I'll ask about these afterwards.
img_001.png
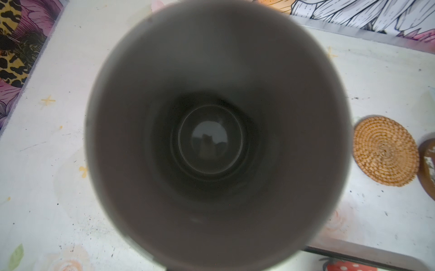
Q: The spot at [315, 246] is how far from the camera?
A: It's about 22.2 cm away.
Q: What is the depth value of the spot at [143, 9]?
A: The spot at [143, 9] sits about 30.7 cm away.
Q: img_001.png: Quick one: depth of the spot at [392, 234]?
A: 22.8 cm, roughly.
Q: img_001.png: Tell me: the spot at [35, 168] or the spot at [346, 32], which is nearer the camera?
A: The spot at [35, 168].
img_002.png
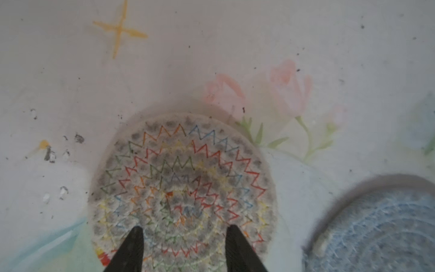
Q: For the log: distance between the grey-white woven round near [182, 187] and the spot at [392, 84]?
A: approx 13.4 cm
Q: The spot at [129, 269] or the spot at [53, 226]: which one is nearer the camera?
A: The spot at [129, 269] is in front.
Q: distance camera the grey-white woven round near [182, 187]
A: I'd estimate 11.5 cm.
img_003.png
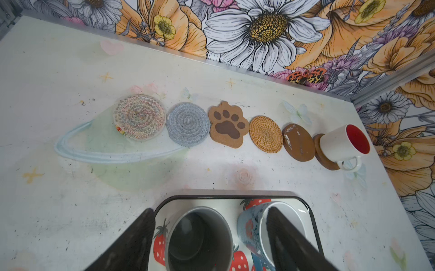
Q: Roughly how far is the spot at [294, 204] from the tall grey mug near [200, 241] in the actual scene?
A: Roughly 23.1 cm.
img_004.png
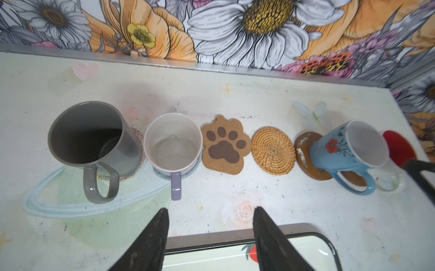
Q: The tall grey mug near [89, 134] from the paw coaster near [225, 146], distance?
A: It's about 23.8 cm.
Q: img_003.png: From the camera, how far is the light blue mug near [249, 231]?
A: Close to 23.2 cm.
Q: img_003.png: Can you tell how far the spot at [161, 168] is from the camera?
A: The camera is 31.1 cm from the spot at [161, 168].
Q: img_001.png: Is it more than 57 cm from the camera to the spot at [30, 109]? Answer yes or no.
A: No.
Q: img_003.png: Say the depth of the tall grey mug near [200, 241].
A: It's 26.9 cm away.
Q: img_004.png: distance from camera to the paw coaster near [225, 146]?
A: About 33.4 cm.
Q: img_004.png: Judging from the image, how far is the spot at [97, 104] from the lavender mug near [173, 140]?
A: Close to 14.1 cm.
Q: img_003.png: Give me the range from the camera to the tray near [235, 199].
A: About 31.5 cm.
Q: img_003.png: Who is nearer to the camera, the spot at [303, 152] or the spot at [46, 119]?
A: The spot at [46, 119], by the look of it.
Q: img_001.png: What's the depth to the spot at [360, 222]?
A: The depth is 23.1 cm.
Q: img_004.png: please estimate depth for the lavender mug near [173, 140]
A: Approximately 31.2 cm.
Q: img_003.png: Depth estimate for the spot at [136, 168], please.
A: It's about 29.6 cm away.
